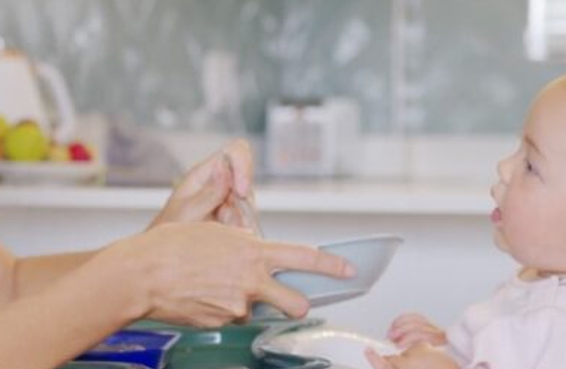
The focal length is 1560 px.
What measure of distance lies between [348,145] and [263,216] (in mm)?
1771

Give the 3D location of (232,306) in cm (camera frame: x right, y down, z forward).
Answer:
(-4, 10, 123)

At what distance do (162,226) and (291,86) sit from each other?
317 centimetres

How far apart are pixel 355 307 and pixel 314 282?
1.21m

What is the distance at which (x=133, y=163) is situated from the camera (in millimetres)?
3069

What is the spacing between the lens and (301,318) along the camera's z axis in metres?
1.32

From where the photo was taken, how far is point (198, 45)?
381 centimetres

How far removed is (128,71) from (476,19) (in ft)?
3.90

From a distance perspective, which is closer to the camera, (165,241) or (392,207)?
(165,241)

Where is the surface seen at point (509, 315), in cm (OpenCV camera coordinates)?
(19, 11, 129)

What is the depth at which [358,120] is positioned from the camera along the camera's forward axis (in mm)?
4332

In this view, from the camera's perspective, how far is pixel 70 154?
2609 millimetres

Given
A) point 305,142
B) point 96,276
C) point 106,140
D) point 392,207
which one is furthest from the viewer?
point 305,142

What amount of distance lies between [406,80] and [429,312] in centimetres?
193

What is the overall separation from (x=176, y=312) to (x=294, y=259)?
10 cm

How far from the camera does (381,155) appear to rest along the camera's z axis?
430 cm

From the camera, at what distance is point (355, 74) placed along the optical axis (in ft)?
14.4

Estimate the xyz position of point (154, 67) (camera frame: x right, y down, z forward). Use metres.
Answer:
(-0.29, -0.27, 3.53)

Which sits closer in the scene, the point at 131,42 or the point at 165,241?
the point at 165,241

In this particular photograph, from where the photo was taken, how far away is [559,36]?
4.07 meters

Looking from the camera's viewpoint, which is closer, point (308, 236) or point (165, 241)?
point (165, 241)

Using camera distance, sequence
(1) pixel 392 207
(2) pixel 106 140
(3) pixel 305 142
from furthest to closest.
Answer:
(3) pixel 305 142
(2) pixel 106 140
(1) pixel 392 207

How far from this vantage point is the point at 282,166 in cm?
395
